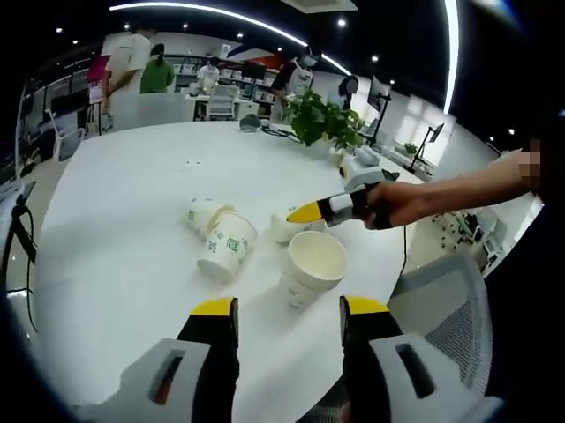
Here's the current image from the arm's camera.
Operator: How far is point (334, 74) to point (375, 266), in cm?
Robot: 655.9 centimetres
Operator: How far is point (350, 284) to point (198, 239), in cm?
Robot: 28.3 centimetres
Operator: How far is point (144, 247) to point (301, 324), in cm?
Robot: 27.8 centimetres
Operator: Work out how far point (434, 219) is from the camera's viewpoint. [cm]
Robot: 322.5 centimetres
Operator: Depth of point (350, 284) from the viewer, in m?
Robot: 0.309 metres
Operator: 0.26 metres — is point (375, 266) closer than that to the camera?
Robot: no
